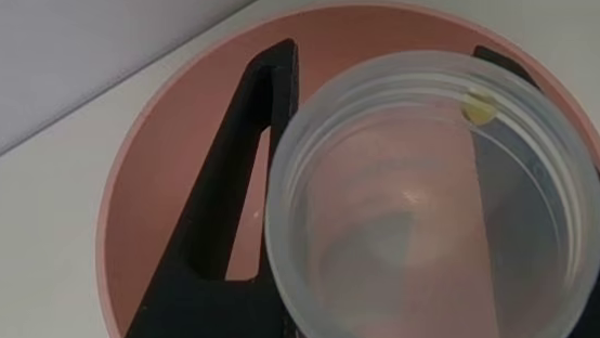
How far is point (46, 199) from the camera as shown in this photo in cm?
29.6

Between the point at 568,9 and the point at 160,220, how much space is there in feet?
0.664

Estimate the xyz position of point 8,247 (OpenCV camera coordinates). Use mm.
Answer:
(-117, 31, 290)

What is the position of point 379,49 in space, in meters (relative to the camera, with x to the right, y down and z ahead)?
(0.027, -0.041, 0.234)

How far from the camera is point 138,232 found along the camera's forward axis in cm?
22.0

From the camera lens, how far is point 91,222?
0.289 m

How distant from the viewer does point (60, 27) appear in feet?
0.883

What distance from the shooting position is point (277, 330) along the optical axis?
0.075m

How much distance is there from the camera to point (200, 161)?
235mm

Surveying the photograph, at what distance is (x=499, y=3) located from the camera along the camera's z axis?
0.310 m

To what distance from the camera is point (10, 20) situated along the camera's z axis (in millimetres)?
252

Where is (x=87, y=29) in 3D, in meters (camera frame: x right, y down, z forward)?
(-0.085, -0.056, 0.278)

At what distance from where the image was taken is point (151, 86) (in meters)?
0.310
